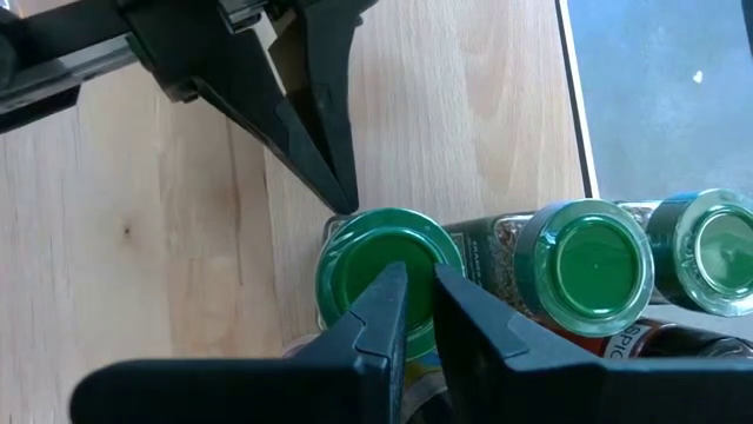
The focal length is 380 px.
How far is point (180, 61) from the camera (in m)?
0.103
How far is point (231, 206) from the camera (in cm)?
24.7
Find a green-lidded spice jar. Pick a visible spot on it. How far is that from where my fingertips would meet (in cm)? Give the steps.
Where the fingertips would meet: at (420, 277), depth ≈ 10.9 cm
Green-lidded spice jar: at (697, 224), depth ≈ 12.9 cm
Ahead = object depth − fingertip depth = 12.9 − 10.9 = 2.0 cm
Right of the fingertips ≈ 9.7 cm
Down from the fingertips ≈ -1.5 cm
Total distance = √(ahead² + right² + down²) = √(2.0² + 9.7² + (-1.5)²) = 10.0 cm
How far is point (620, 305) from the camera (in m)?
0.120
